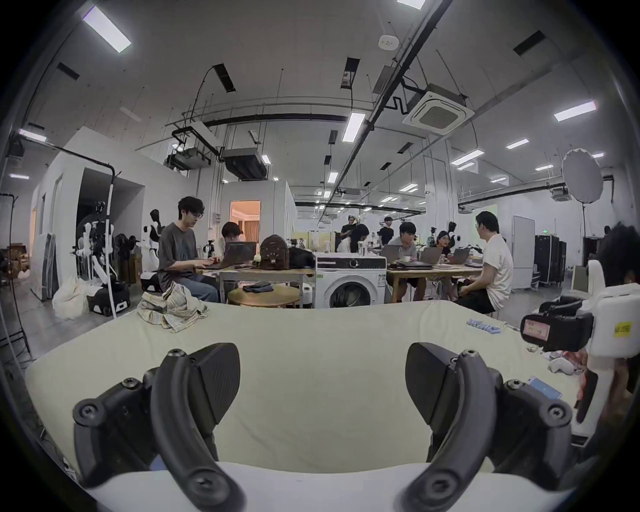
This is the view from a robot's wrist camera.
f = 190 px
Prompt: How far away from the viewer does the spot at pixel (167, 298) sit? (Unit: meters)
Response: 0.68

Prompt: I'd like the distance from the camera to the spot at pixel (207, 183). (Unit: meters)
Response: 5.25

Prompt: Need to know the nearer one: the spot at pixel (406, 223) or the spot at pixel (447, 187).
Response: spot at pixel (406, 223)

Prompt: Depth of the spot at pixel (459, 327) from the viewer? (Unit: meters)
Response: 0.72

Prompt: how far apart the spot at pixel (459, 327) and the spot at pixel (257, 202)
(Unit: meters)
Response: 6.53

